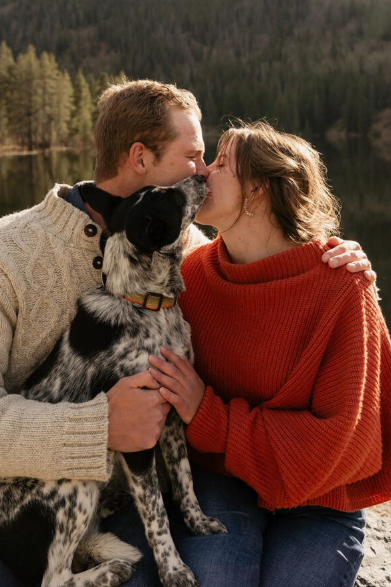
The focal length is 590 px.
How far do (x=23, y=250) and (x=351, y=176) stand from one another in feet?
102

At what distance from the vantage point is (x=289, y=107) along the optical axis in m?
77.0

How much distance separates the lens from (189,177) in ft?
10.00

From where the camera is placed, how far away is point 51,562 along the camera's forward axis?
2.44 m

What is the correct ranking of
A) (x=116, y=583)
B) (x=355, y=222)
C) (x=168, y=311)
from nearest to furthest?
(x=116, y=583) < (x=168, y=311) < (x=355, y=222)

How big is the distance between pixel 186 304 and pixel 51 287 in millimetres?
772

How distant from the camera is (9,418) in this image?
8.14 ft

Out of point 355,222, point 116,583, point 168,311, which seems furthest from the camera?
point 355,222

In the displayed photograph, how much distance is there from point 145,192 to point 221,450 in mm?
1271

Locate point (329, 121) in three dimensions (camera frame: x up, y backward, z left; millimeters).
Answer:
(21280, -73658, -16603)

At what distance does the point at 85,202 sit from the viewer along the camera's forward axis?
3173 mm

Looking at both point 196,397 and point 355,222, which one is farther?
point 355,222

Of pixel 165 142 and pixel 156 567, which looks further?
pixel 165 142

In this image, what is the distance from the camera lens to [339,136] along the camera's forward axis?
70389 millimetres

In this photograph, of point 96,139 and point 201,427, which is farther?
point 96,139

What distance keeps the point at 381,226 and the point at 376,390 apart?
18693 millimetres

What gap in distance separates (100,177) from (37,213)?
481 mm

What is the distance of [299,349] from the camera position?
2.81 metres

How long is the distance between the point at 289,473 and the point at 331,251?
107 centimetres

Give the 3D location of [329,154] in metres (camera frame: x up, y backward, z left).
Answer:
(11.34, -48.46, -10.87)

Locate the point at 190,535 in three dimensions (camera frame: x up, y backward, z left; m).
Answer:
(-1.10, -2.66, 0.02)

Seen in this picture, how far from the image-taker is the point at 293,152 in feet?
10.2

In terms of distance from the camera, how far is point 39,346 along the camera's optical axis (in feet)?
9.70
